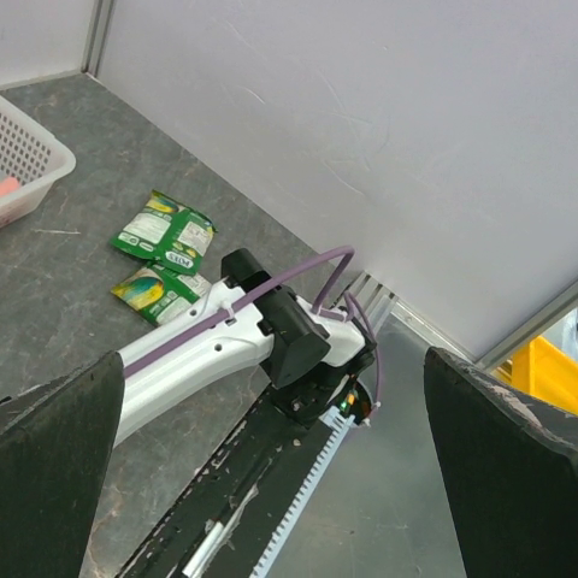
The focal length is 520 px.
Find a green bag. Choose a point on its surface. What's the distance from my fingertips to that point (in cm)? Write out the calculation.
Where the fingertips would meet: pixel (271, 356), depth ~ 14.9 cm
Green bag: pixel (169, 234), depth ~ 83.1 cm
Forward = object depth - fingertip depth = 83.1 - 14.9 = 68.2 cm
Right of the fingertips ~ -17.2 cm
Down from the fingertips ~ -10.9 cm
Total distance = sqrt(forward**2 + right**2 + down**2) = sqrt(68.2**2 + (-17.2)**2 + (-10.9)**2) = 71.2 cm
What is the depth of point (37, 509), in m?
0.095
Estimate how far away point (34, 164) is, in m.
0.758
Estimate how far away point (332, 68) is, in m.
0.881
